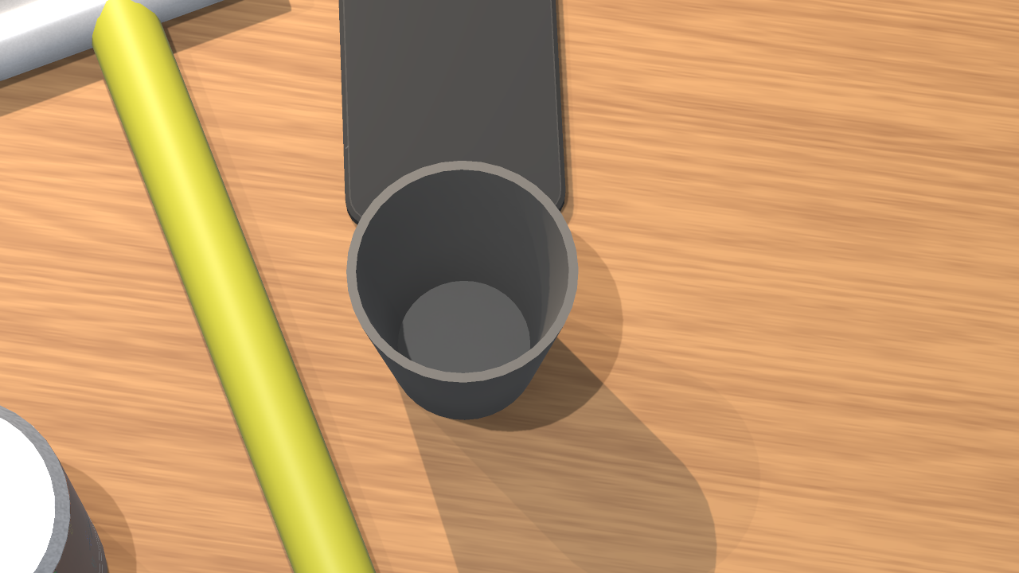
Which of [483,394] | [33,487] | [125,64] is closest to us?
[33,487]

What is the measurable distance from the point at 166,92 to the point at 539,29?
131 millimetres

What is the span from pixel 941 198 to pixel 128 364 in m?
0.28

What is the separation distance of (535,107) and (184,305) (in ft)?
0.45

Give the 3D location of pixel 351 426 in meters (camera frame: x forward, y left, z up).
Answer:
(1.087, 0.053, -0.047)

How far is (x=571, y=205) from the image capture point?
1111 millimetres

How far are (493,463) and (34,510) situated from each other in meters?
0.18

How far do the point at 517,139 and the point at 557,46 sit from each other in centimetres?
3.8

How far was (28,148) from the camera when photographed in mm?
1115

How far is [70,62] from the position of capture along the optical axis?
3.689 ft

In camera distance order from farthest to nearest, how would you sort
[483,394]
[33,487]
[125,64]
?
[125,64]
[483,394]
[33,487]

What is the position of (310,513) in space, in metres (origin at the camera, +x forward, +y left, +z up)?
(1.053, 0.065, -0.074)

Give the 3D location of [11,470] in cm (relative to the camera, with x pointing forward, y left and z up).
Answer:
(96.9, 14.9, -5.5)

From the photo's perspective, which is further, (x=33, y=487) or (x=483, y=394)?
(x=483, y=394)

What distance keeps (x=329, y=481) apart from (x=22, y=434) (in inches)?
4.93

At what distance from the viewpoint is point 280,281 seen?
110.2 centimetres

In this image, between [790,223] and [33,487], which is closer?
[33,487]

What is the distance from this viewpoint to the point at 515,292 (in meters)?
1.09

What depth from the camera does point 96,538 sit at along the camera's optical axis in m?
1.05

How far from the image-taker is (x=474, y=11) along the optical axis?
1.12 metres

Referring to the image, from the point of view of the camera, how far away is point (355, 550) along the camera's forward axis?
1.05 m

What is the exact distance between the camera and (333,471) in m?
1.06
